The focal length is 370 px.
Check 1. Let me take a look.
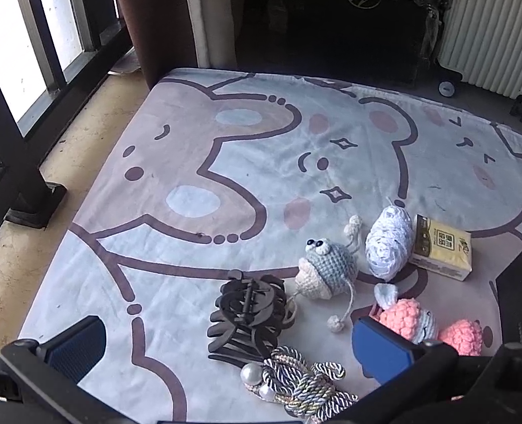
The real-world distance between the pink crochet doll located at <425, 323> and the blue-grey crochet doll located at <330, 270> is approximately 97 millimetres.
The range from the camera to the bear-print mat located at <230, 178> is 451 millimetres.
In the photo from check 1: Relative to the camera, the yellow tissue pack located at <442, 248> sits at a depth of 364 millimetres.
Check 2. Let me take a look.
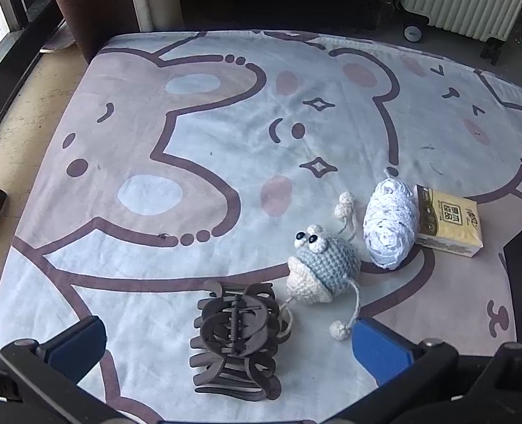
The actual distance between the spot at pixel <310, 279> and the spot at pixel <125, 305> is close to 151 millimetres.
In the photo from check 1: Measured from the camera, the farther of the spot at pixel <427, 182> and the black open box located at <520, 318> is the spot at pixel <427, 182>.
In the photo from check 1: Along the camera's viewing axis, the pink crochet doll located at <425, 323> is 287 millimetres out.
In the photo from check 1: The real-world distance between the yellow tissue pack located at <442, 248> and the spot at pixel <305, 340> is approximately 177 millimetres.
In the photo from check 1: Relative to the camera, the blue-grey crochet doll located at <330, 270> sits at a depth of 323 millimetres.
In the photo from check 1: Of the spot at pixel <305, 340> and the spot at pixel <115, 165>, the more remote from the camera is the spot at pixel <115, 165>.
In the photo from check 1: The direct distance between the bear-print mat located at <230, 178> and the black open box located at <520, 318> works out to 368 millimetres.
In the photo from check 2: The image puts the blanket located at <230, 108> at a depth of 414 millimetres.
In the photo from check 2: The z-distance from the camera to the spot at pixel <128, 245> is 315 millimetres.
